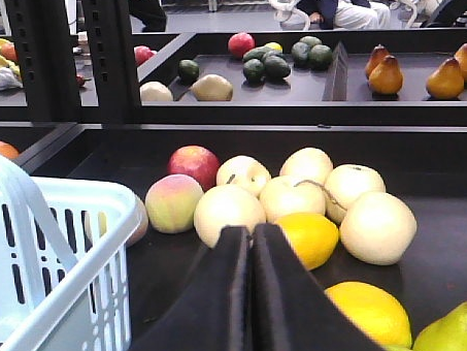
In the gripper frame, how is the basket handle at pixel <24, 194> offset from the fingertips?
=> 12.8 cm to the left, then 6.8 cm down, then 16.6 cm forward
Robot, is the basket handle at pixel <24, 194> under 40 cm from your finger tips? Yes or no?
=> Yes
